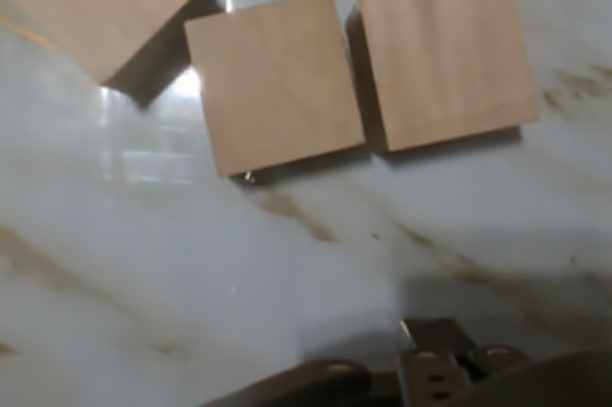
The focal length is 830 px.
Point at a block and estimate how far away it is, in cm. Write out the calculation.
Location: (268, 50)
Edges: (258, 5), (293, 159)
Apparent span = √((293 − 258)² + (159 − 5)²) = 158 px
Actual span ≈ 5.9 cm
Depth = focal length × actual span / apparent span = 830 × 5.9 / 158 = 31.0 cm
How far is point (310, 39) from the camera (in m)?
0.311
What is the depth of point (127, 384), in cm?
36.5
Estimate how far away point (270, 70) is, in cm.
31.0
